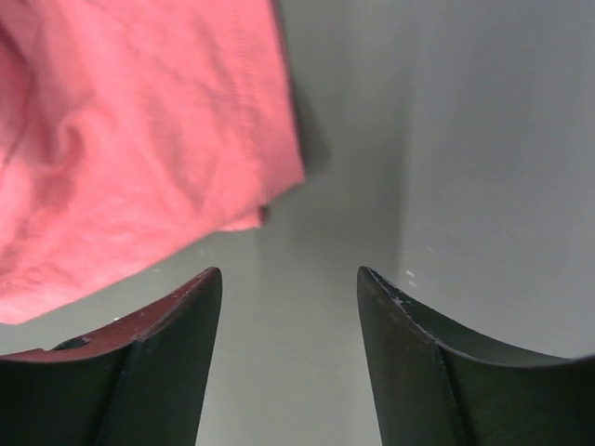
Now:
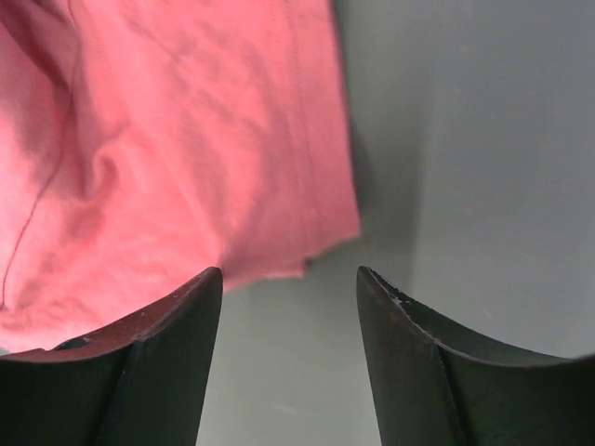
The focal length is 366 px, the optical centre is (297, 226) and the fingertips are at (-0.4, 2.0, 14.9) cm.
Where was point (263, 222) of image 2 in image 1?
[216, 173]
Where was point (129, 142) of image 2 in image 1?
[92, 111]
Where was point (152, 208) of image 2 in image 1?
[118, 172]
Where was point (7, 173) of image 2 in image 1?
out of view
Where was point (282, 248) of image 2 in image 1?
[235, 197]
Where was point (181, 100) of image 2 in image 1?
[136, 67]
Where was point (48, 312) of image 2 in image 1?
[27, 277]
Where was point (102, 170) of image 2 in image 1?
[68, 138]
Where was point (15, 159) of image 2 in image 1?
out of view
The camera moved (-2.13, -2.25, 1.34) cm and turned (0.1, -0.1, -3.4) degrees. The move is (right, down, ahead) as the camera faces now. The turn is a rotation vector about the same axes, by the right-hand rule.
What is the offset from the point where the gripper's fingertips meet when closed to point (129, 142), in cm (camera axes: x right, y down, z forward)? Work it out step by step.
In image 1: (92, 111)
Lens distortion: small
Corrected for the turn = (92, 111) rotated by (-0.1, 0.1, 3.4) degrees = (100, 100)
Parallax in y = 100 - 142 = -42 px
Pixels from centre = 100 - 226 = -126 px
Depth = (focal length * move down - pixels from centre * move ahead) / parallax = (366 * (-2.25) - (-126) * 1.34) / (-42) = (-823.5 - (-168.84)) / (-42) = -654.66 / (-42) = 15.6 cm
Right of the camera = (x - centre x) * depth / focal length = (129 - 297) * 15.6 / 366 = -7.2 cm
Down from the camera = (y - centre y) * depth / focal length = (142 - 226) * 15.6 / 366 = -3.6 cm
Offset = (right, down, depth) - fingertips = (-7.2, -3.6, 15.6) - (-0.4, 2.0, 14.9) = (-6.8, -5.6, 0.7) cm
Between the fingers? no
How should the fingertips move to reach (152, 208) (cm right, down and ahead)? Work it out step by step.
In image 1: (118, 172)
Lens distortion: small
Corrected for the turn = (118, 172) rotated by (-0.1, 0.1, 3.4) degrees = (122, 162)
Parallax in y = 162 - 208 = -46 px
Pixels from centre = 162 - 226 = -64 px
Depth = (focal length * move down - pixels from centre * move ahead) / parallax = (366 * (-2.25) - (-64) * 1.34) / (-46) = (-823.5 - (-85.76)) / (-46) = -737.74 / (-46) = 16.0 cm
Right of the camera = (x - centre x) * depth / focal length = (152 - 297) * 16.0 / 366 = -6.3 cm
Down from the camera = (y - centre y) * depth / focal length = (208 - 226) * 16.0 / 366 = -0.8 cm
Offset = (right, down, depth) - fingertips = (-6.3, -0.8, 16.0) - (-0.4, 2.0, 14.9) = (-5.9, -2.8, 1.1) cm
Between the fingers? no
